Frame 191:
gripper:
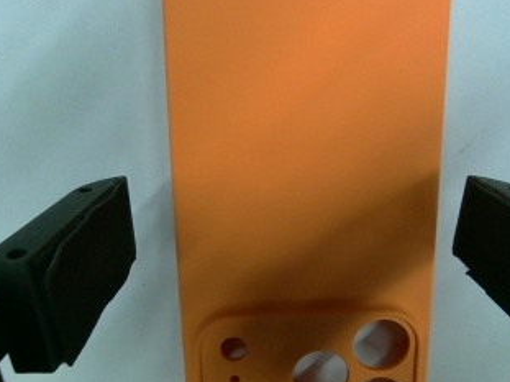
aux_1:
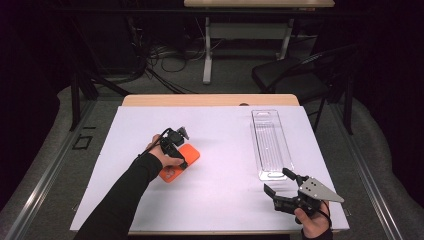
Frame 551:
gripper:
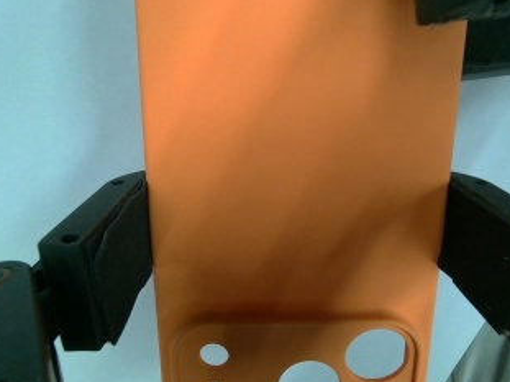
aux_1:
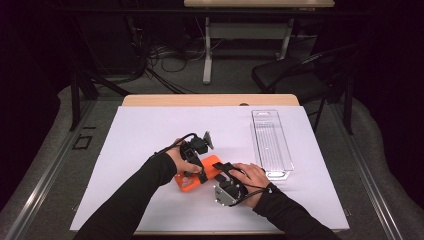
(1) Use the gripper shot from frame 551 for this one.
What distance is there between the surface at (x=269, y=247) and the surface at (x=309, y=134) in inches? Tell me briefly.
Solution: They're about 1 in apart.
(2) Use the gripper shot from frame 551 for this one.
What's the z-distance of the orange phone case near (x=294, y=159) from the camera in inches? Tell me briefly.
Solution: Roughly 3 in.
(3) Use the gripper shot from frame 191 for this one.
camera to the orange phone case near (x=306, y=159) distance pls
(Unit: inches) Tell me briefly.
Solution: Estimated at 3 in.
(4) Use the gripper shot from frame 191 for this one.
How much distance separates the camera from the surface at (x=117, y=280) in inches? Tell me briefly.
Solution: 3 in from the camera.
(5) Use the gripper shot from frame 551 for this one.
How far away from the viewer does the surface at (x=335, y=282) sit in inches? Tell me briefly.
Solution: It's 3 in away.
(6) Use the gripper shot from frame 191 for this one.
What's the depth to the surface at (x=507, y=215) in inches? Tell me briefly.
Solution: About 3 in.
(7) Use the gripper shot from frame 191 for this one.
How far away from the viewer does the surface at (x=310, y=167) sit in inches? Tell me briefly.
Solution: Maybe 3 in.
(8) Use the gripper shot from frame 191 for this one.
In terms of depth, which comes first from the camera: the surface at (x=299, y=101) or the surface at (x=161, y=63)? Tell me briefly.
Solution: The surface at (x=299, y=101).
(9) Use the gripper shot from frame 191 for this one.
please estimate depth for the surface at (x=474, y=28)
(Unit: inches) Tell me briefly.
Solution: 4 in, roughly.
